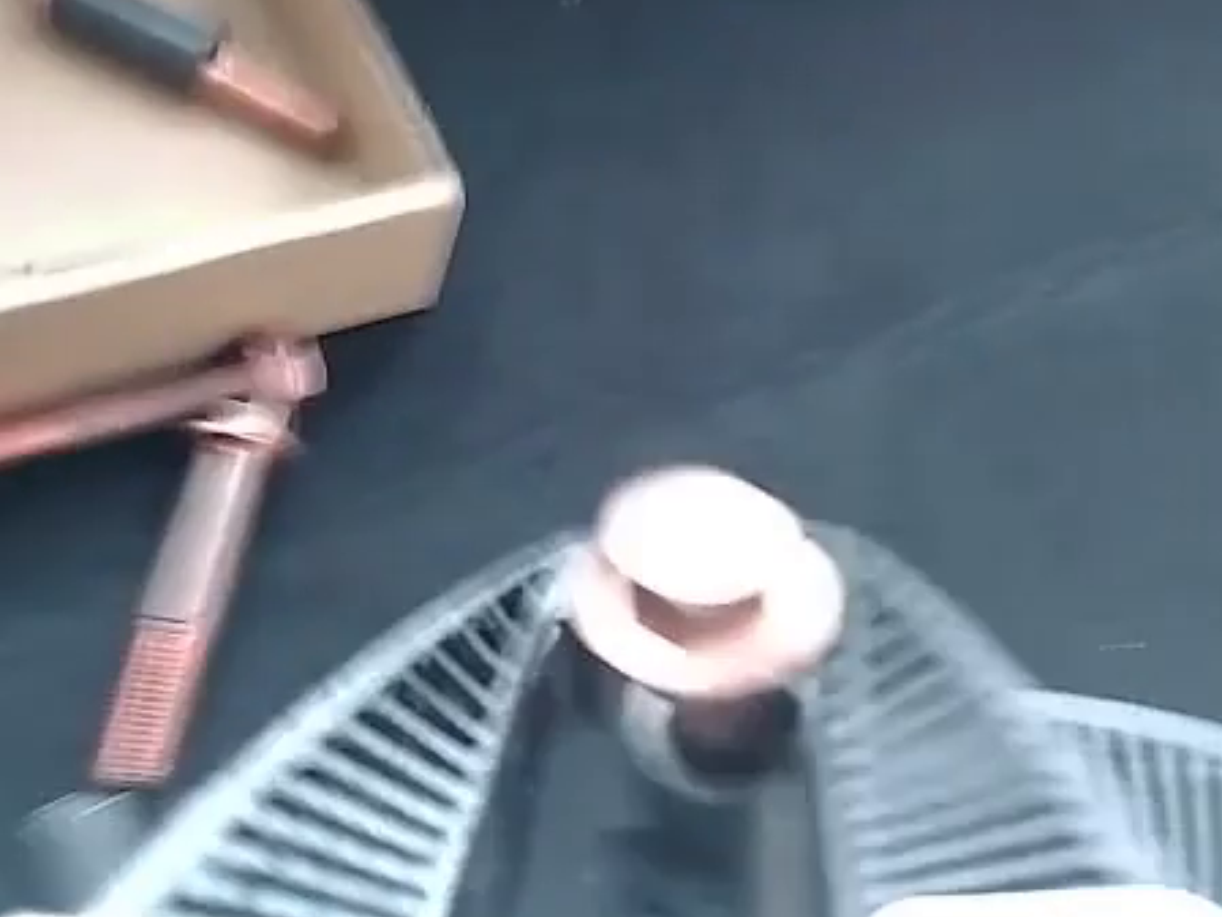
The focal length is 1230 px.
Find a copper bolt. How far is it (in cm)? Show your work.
Location: (200, 559)
Endpoints: (116, 788), (255, 402)
Apparent span = √((255 - 116)² + (788 - 402)²) = 410 px
Real span ≈ 7.4 cm
Distance = focal length · real span / apparent span = 1230 · 7.4 / 410 = 22.2 cm
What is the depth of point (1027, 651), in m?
0.263
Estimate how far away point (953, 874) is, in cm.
8.4
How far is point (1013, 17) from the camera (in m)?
0.352
